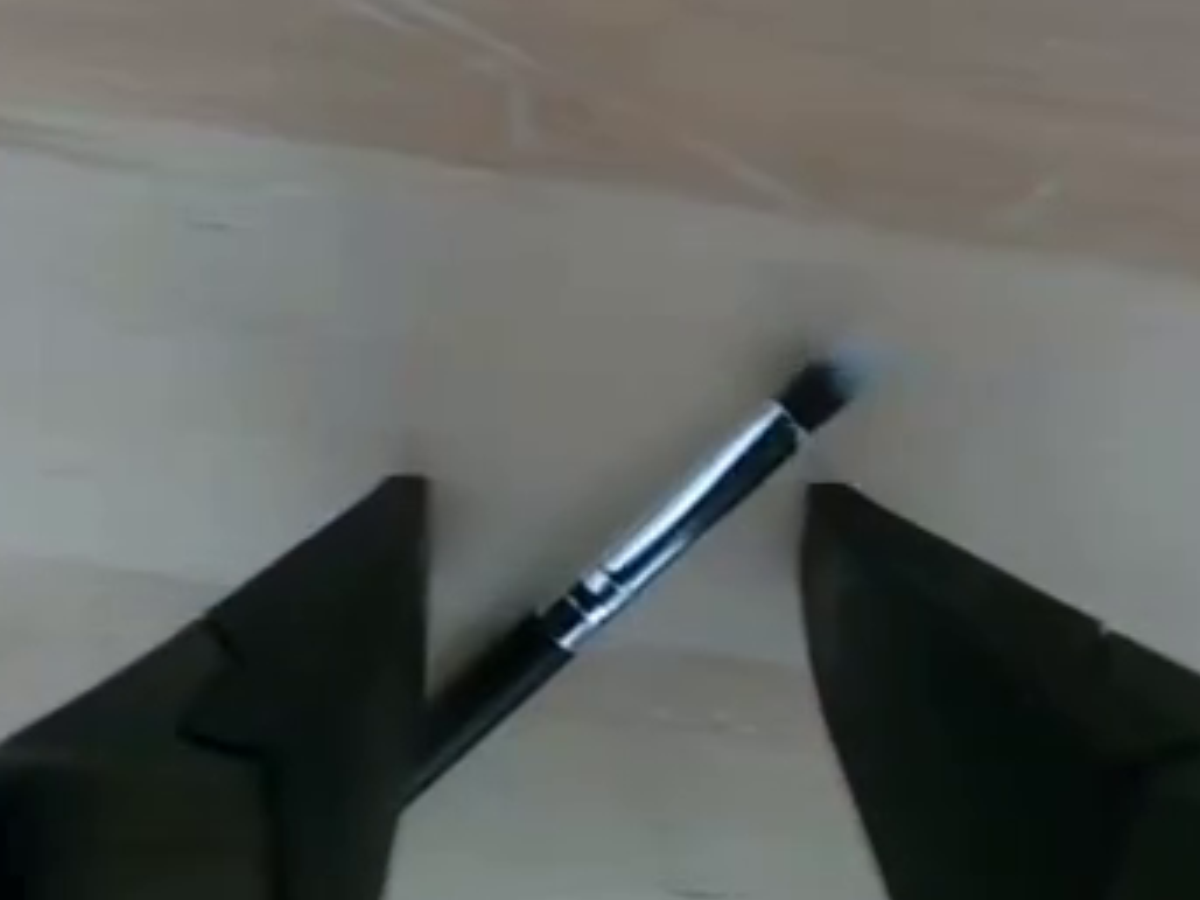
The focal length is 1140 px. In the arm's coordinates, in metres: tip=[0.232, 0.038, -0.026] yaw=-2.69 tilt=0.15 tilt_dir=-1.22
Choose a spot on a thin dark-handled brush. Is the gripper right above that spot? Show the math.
Thin dark-handled brush: at (694, 506)
Where the gripper would land: (623, 530)
Gap right in the image: about 0.006 m
Gap up in the image: about 0.004 m
Image right, in the arm's axes = (cos(yaw), sin(yaw)) = (cos(-2.69), sin(-2.69)) = (-0.900, -0.436)
Image up, in the arm's axes = (-sin(yaw), cos(yaw)) = (0.436, -0.900)
Move = gap right * image right + gap up * image up = 0.006 * (-0.900, -0.436) + 0.004 * (0.436, -0.900) = (-0.004, -0.006) m
Goal = tip + move = (0.232, 0.038) + (-0.004, -0.006) = (0.228, 0.032) m
Length of the move = sqrt((-0.004)^2 + (-0.006)^2) = 0.007 m
Lined up (within 0.02 m)? 0.007 < 0.02, so yes
